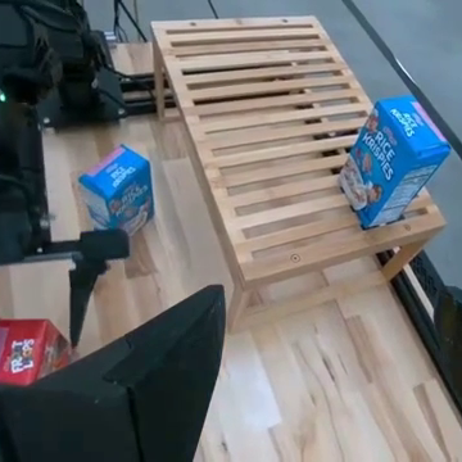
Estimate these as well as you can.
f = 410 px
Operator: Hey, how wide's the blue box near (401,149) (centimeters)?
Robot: about 8.1 centimeters
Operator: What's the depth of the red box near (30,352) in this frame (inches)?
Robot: about 14.3 inches
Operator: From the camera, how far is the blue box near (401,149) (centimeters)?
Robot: about 37.9 centimeters
